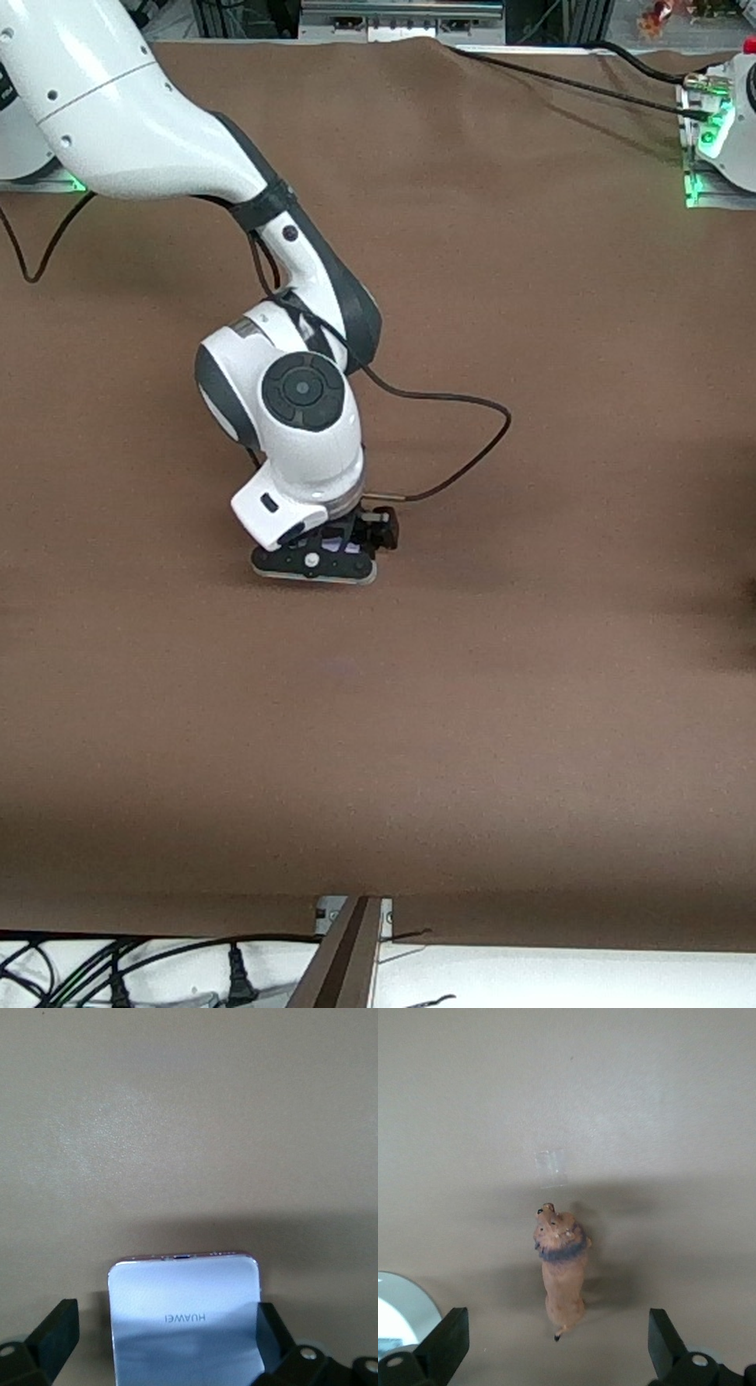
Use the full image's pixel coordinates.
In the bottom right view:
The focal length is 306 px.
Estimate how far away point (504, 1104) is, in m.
0.242
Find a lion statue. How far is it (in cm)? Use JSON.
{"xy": [561, 1272], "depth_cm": 20.9}
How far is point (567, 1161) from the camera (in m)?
0.246
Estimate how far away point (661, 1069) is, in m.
0.228
